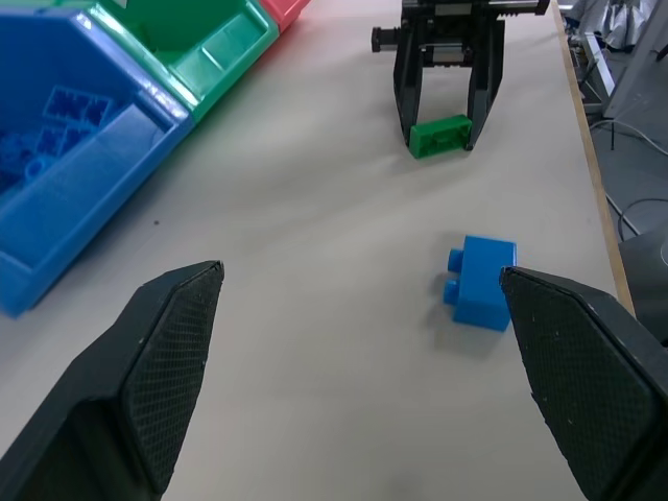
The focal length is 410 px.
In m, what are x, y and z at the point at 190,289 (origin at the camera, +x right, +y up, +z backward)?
(-0.028, -0.007, -0.080)

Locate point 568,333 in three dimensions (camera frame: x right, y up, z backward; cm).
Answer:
(4.3, -1.5, -7.5)

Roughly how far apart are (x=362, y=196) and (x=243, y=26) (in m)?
0.157

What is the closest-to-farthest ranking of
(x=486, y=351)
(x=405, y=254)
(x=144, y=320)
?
(x=144, y=320), (x=486, y=351), (x=405, y=254)

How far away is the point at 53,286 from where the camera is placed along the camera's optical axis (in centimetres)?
18.5

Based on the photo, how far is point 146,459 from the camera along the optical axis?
0.202ft

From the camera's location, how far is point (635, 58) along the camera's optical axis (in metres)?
1.155

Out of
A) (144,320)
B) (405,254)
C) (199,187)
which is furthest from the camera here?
(199,187)

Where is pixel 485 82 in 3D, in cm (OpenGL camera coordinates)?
(7.8, 8.7, -20.9)

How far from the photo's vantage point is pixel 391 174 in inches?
8.39

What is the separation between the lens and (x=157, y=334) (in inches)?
2.57

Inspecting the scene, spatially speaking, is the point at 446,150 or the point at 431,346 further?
the point at 446,150

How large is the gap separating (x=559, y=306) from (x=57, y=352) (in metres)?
0.174

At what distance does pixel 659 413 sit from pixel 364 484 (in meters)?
0.079

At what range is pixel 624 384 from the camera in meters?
0.062

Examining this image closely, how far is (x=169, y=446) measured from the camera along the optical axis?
0.227 ft

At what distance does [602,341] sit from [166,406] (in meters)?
0.072

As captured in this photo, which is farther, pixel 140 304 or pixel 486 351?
pixel 486 351

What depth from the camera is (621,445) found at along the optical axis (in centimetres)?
6.1

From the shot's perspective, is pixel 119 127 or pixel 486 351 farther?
pixel 119 127

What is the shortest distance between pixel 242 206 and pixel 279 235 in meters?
0.031

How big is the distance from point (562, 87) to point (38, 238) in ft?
0.968

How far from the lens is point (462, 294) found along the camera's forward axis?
14.6 cm
